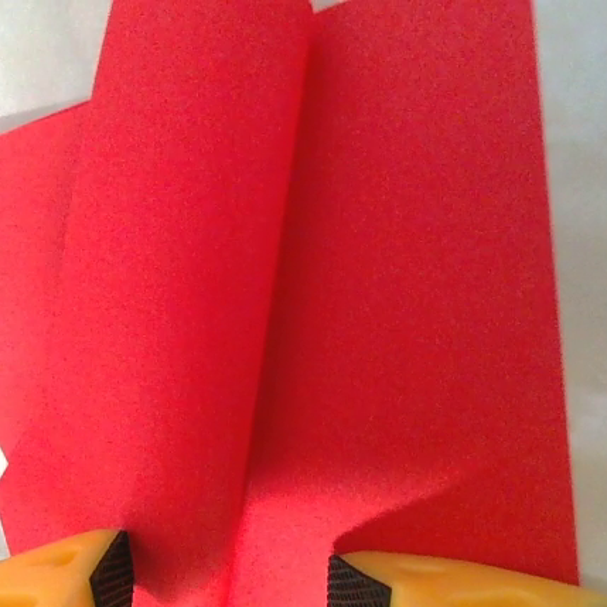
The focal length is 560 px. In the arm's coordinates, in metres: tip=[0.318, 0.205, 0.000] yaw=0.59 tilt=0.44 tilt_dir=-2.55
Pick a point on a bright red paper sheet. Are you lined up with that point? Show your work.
Bright red paper sheet: pixel (241, 293)
Spot straight below the gripper: (247, 555)
Offset right in the picture ≈ -0.001 m
Offset up in the picture ≈ 0.047 m
Picture right, in the arm's axes = (cos(yaw), sin(yaw)) = (cos(0.59), sin(0.59)) = (0.831, 0.556)
Picture up, in the arm's axes = (-sin(yaw), cos(yaw)) = (-0.556, 0.831)
Move = offset right × picture right + offset up × picture up = -0.001 × (0.831, 0.556) + 0.047 × (-0.556, 0.831) = (-0.027, 0.039) m
Goal = tip + move = (0.318, 0.205) + (-0.027, 0.039) = (0.291, 0.244) m
Distance to move = √((-0.027)² + 0.039²) = 0.047 m
Lined up (within 0.02 m)? 0.047 ≥ 0.02, so no
